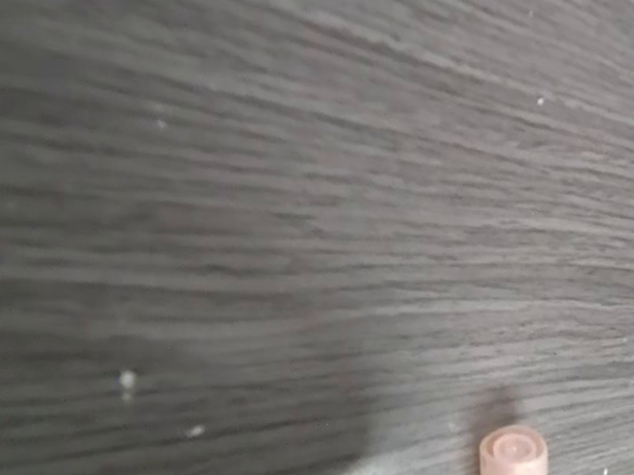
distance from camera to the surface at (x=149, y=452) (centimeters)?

roughly 8.5 centimeters

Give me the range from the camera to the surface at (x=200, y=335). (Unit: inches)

roughly 3.4 inches

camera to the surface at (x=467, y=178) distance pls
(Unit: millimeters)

roughly 100 millimeters

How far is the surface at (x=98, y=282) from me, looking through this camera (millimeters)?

roughly 80 millimeters

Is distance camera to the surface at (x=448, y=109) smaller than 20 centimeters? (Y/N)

Y

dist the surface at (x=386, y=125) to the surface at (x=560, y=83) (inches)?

roughly 1.7 inches

